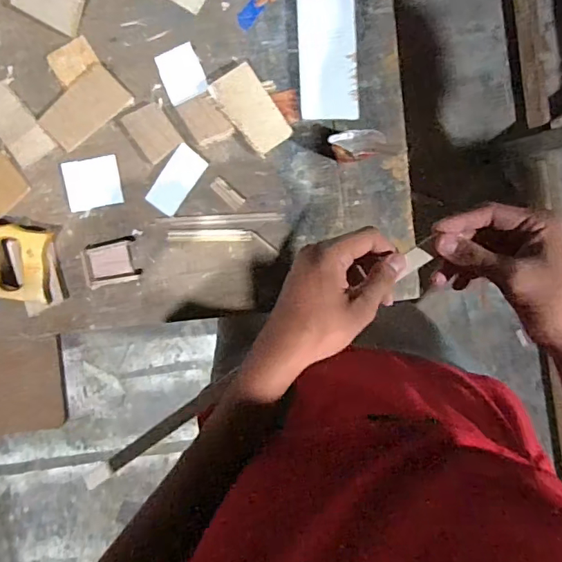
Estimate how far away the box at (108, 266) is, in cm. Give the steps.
Edge pixels: (87, 281), (141, 270)
Actual size ~ 7.6 cm
Apparent size = sqrt((141 - 87)**2 + (281 - 270)**2) = 55 px
Focal length ~ 480 px
Depth = focal length * actual size / apparent size = 480 * 7.6 / 55 = 66.3 cm
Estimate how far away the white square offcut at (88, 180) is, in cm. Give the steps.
Edge pixels: (64, 188), (120, 177)
Actual size ~ 7.8 cm
Apparent size = sqrt((120 - 64)**2 + (188 - 177)**2) = 57 px
Depth = focal length * actual size / apparent size = 480 * 7.8 / 57 = 65.7 cm
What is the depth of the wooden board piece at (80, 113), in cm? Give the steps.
Edge pixels: (52, 139), (117, 80)
Actual size ~ 11.9 cm
Apparent size = sqrt((117 - 52)**2 + (139 - 80)**2) = 88 px
Depth = focal length * actual size / apparent size = 480 * 11.9 / 88 = 64.9 cm
